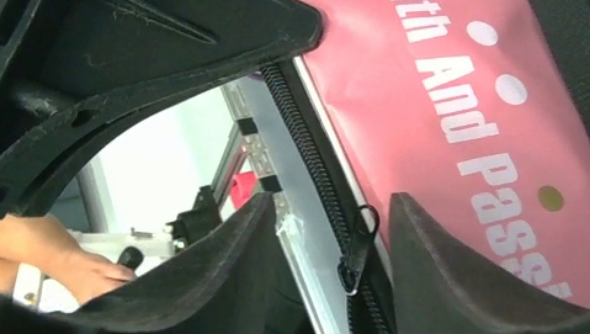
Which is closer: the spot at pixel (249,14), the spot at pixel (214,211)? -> spot at pixel (249,14)
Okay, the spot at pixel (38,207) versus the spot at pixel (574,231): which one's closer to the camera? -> spot at pixel (574,231)
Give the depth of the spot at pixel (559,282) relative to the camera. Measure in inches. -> 6.1
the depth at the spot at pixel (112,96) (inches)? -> 6.3
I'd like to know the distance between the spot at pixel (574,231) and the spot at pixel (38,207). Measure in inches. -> 7.0
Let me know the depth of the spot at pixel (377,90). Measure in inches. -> 6.7
